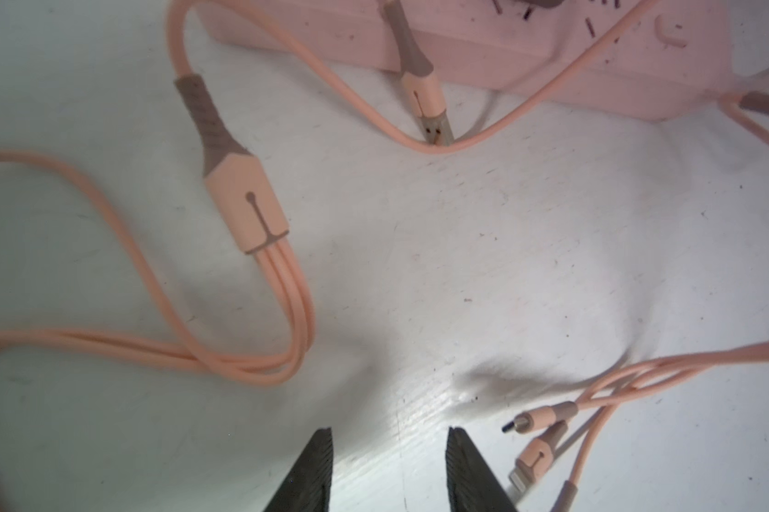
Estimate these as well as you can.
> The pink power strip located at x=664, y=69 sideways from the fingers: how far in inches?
Looks like 5 inches to the right.
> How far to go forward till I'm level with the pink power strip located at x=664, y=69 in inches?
4 inches in the pointing direction.
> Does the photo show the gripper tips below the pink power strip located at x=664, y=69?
Yes.
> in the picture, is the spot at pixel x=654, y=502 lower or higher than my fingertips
In the picture, the spot at pixel x=654, y=502 appears lower than the fingertips.
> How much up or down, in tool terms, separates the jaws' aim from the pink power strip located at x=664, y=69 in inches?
Roughly 4 inches up.
